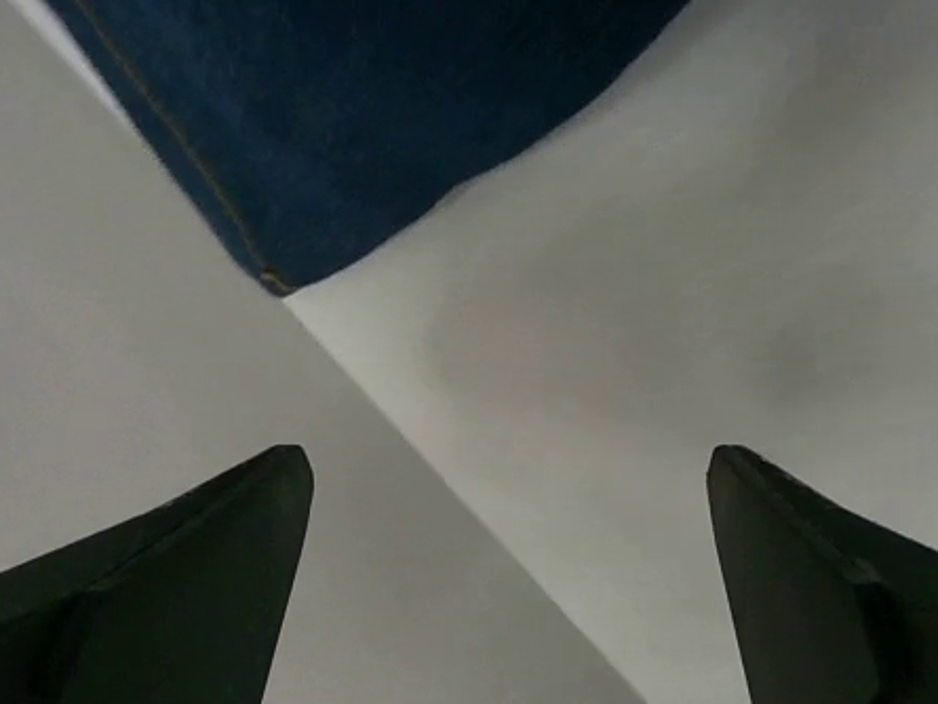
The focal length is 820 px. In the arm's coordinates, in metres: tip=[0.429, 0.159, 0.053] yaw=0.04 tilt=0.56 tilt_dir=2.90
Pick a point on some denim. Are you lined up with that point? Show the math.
Denim: pixel (407, 34)
Where the gripper would land: (601, 348)
Error right in the picture ≈ -0.043 m
Error up in the picture ≈ 0.059 m
Picture right, in the arm's axes = (cos(yaw), sin(yaw)) = (cos(0.04), sin(0.04)) = (0.999, 0.040)
Picture up, in the arm's axes = (-sin(yaw), cos(yaw)) = (-0.040, 0.999)
Move = error right × picture right + error up × picture up = -0.043 × (0.999, 0.040) + 0.059 × (-0.040, 0.999) = (-0.045, 0.057) m
New position = tip + move = (0.429, 0.159) + (-0.045, 0.057) = (0.384, 0.216) m
Distance to move = √((-0.045)² + 0.057²) = 0.073 m
Lined up (within 0.02 m)? 0.073 ≥ 0.02, so no
